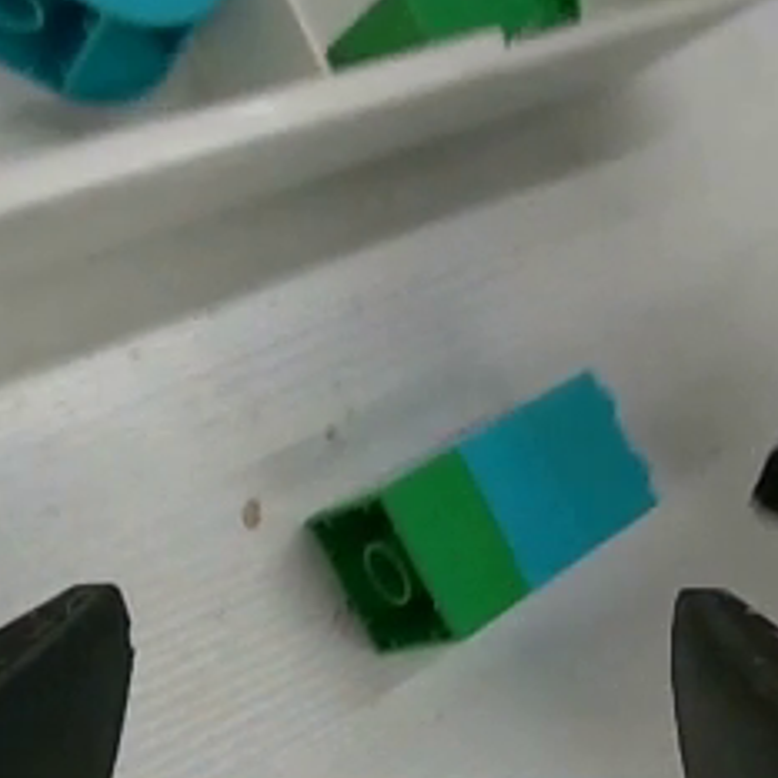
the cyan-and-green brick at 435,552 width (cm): 3.0
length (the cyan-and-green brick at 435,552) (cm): 6.4
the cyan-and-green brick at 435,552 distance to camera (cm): 23.7
